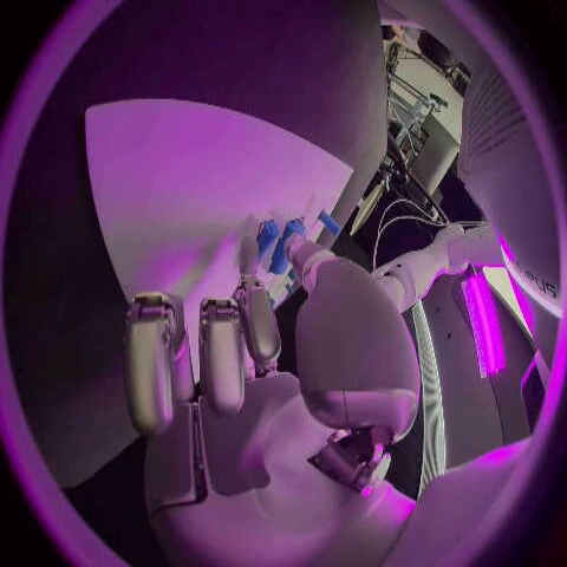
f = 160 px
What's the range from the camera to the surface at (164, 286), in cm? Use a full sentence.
The photo places the surface at (164, 286) at a depth of 10 centimeters.

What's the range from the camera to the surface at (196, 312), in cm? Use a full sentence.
The photo places the surface at (196, 312) at a depth of 16 centimeters.

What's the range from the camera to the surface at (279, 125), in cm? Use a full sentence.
The photo places the surface at (279, 125) at a depth of 10 centimeters.

